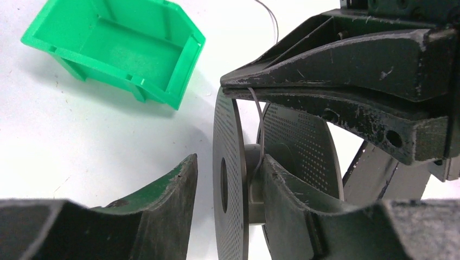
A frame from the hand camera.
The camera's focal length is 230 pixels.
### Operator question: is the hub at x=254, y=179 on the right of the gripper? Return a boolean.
true

